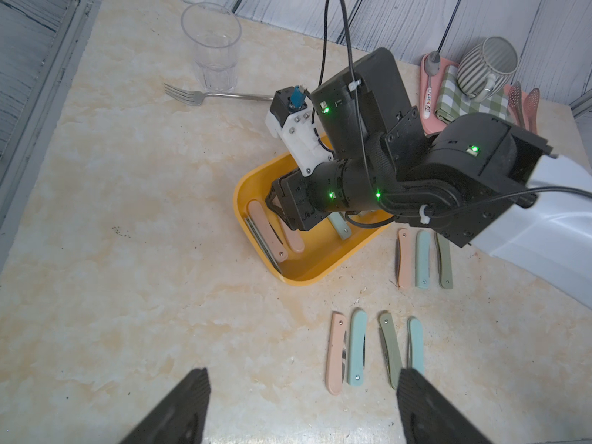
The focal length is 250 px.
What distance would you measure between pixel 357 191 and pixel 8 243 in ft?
1.352

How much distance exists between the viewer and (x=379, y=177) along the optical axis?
0.699 ft

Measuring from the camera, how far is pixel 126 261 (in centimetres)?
31.9

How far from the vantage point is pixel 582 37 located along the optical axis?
0.586 meters

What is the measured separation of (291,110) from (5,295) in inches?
14.97

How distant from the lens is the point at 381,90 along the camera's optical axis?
0.641 ft

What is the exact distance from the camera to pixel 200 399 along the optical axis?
82 millimetres

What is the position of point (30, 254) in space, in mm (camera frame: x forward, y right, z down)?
(297, -322, 37)

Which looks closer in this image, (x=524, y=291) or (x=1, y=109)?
(x=1, y=109)

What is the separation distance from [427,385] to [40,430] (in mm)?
384

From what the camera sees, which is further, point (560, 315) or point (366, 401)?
point (560, 315)

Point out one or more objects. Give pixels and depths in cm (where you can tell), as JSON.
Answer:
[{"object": "fork", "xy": [201, 96], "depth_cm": 42.3}, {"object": "yellow-orange storage box", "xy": [317, 265]}, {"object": "clear glass", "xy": [215, 46]}]

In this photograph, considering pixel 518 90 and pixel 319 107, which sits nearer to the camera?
pixel 319 107

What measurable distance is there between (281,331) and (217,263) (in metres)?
0.126

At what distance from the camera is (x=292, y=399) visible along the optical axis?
0.313 metres

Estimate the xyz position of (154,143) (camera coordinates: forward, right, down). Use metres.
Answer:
(0.379, -0.216, -0.110)

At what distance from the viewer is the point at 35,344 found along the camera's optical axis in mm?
270

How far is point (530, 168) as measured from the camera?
0.556 feet
